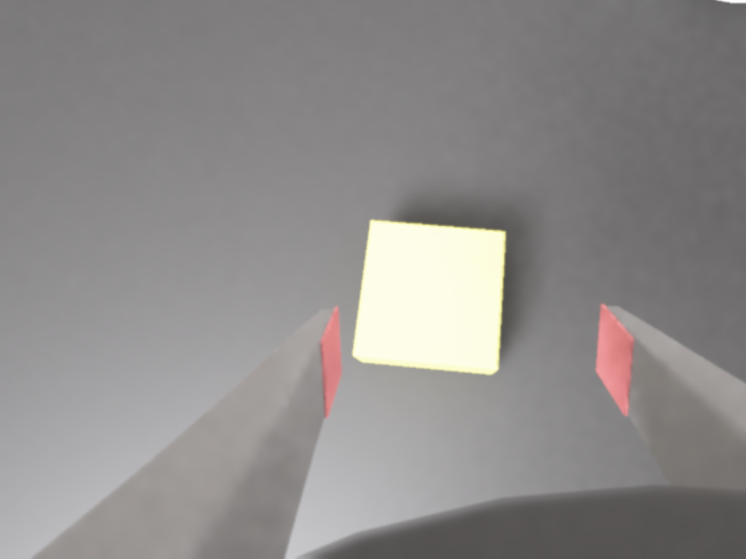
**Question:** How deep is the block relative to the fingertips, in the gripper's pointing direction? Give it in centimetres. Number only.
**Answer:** 9.0

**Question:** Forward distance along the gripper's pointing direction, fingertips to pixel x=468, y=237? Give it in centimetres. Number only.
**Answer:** 10.4

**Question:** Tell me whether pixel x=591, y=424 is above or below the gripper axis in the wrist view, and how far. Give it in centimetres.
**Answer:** 8.0 down

